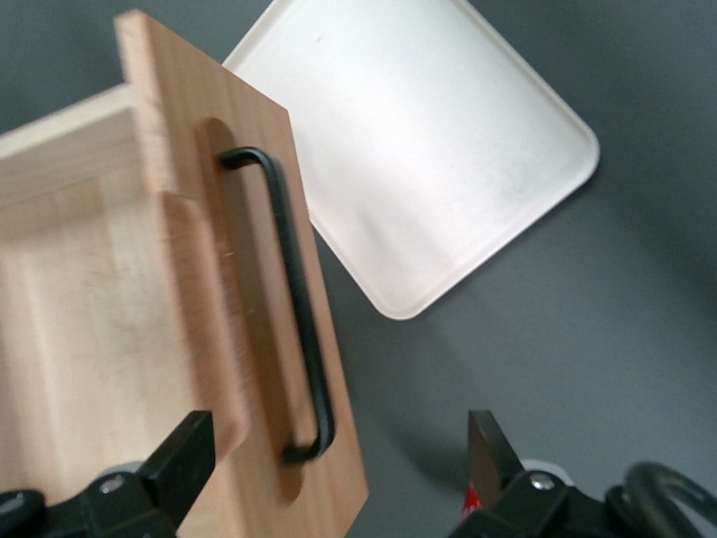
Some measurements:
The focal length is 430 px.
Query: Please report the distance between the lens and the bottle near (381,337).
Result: Not in the image
Query: Range to the spot at (472,165)?
Result: About 43.7cm
Query: Tell me which of the handle near (299,303) and the spot at (434,167) is more distant from the lens.
Result: The spot at (434,167)
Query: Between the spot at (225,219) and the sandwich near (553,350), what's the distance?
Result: No sandwich in this image
